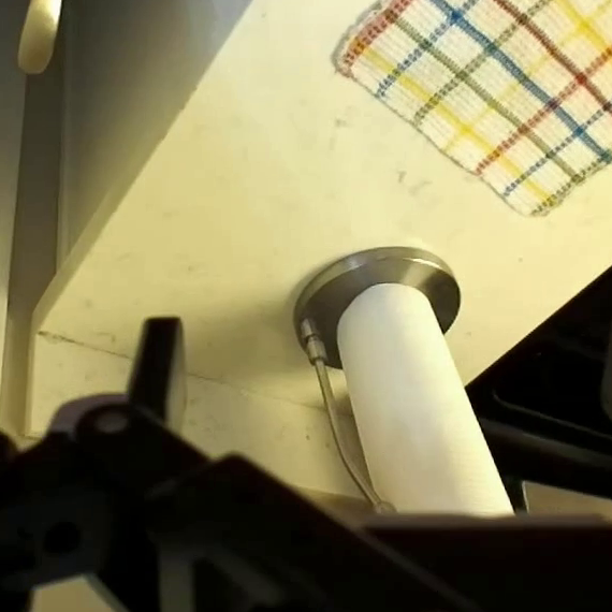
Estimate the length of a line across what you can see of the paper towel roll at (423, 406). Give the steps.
True size ≈ 10.4 cm
Edges: (358, 432), (464, 390)
Apparent size = √((464 - 358)² + (432 - 390)²) = 114 px
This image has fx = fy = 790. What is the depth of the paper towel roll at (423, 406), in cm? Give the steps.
Depth = focal length × true size / apparent size = 790 × 10.4 / 114 = 72.1 cm
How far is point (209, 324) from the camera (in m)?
0.789
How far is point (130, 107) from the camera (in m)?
0.754
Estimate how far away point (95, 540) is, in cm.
11.7
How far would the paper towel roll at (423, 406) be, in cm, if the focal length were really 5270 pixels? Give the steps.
Depth = focal length × true size / apparent size = 5270 × 10.4 / 114 = 480.8 cm
